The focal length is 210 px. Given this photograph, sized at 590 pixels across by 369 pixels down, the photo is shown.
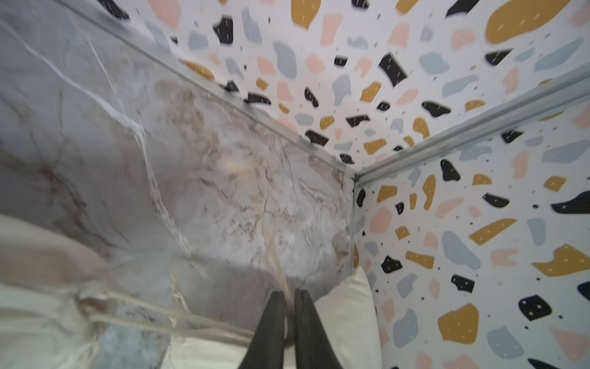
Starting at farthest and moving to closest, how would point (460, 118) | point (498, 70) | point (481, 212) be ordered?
point (460, 118), point (481, 212), point (498, 70)

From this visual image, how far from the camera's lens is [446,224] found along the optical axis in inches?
13.84

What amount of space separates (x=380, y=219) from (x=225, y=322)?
360 mm

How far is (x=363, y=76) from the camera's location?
324 mm

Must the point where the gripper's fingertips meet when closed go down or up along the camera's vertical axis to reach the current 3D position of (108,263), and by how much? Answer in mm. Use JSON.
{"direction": "down", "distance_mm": 33}

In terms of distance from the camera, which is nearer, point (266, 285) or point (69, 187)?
point (69, 187)

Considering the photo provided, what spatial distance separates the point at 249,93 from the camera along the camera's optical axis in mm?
392

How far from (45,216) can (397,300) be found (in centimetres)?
50.6

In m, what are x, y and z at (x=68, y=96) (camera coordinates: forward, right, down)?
(0.252, -0.272, -0.099)

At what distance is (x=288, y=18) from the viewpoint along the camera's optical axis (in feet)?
0.914

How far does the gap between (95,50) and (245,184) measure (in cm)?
26.5

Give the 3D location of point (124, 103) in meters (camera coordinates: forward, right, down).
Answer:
(0.283, -0.228, -0.102)

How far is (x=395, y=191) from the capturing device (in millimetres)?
457

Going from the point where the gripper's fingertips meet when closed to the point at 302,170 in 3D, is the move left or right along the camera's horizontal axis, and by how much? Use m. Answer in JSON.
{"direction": "right", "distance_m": 0.024}

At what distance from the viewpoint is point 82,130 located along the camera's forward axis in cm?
25.1

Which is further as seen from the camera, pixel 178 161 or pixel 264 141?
pixel 264 141

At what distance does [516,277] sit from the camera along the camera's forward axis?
0.265 metres

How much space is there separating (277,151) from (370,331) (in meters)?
0.307

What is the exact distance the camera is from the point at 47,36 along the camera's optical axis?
0.846 ft

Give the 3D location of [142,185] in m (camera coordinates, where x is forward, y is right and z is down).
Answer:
(0.267, -0.191, 0.002)

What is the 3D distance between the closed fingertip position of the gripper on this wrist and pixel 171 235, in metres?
0.233

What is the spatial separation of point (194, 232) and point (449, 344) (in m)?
0.391

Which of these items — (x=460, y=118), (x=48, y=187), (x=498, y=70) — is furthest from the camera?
(x=460, y=118)

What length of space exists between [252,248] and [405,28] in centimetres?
35.1

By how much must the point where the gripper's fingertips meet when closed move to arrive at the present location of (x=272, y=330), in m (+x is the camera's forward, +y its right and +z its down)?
(-0.026, -0.007, -0.005)

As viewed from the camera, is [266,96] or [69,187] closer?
[69,187]

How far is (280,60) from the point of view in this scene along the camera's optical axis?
328mm
